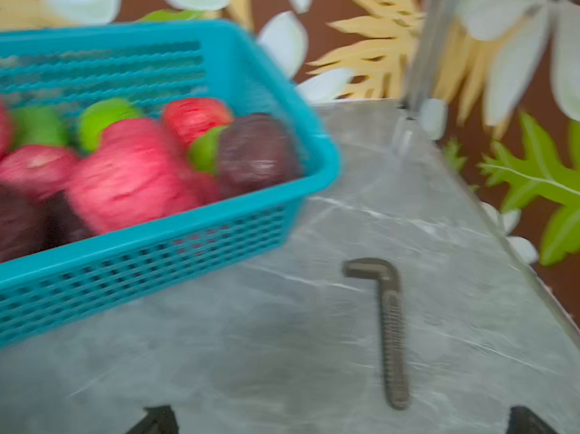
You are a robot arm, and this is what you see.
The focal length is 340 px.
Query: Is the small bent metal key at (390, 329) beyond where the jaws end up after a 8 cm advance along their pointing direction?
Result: Yes.
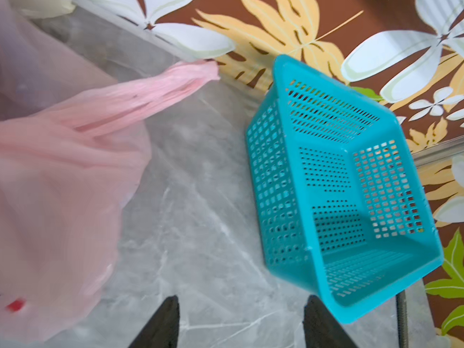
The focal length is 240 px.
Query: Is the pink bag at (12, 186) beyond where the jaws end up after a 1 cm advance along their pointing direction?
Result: Yes.
